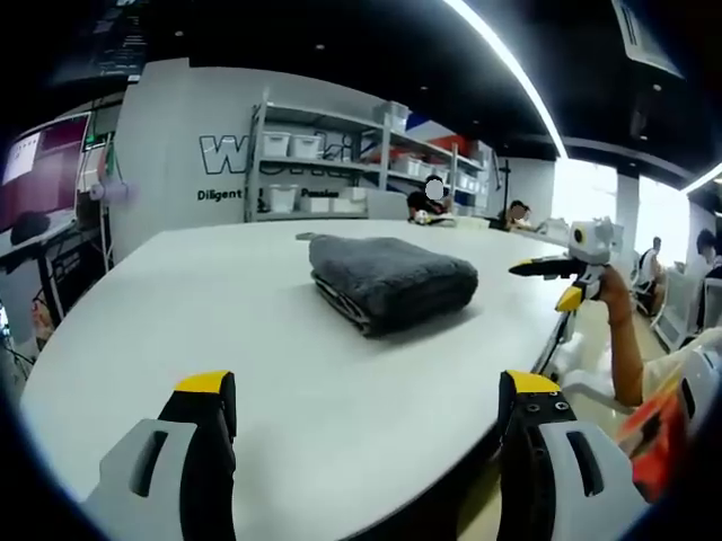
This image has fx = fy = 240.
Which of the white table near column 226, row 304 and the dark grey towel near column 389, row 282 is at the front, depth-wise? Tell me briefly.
the dark grey towel

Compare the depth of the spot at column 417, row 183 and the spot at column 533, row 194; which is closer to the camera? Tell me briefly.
I'd say the spot at column 417, row 183.

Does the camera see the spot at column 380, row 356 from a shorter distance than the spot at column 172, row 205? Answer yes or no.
yes

